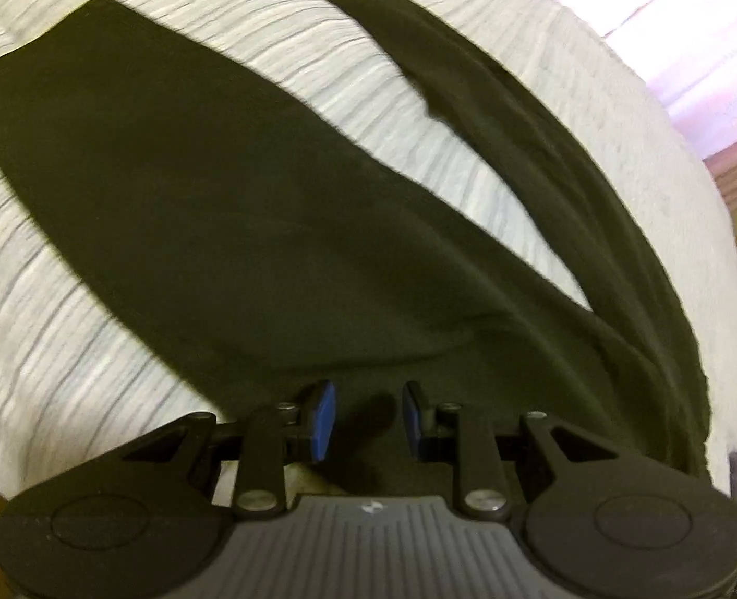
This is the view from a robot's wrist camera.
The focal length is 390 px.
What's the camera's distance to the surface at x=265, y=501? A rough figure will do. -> Approximately 0.06 meters
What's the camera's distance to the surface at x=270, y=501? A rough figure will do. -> Approximately 0.06 meters
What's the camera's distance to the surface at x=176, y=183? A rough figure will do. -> Approximately 0.19 meters
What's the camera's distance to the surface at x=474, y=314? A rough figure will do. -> Approximately 0.22 meters
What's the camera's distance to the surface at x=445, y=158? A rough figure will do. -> Approximately 0.30 meters
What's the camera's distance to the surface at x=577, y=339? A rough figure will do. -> Approximately 0.27 meters
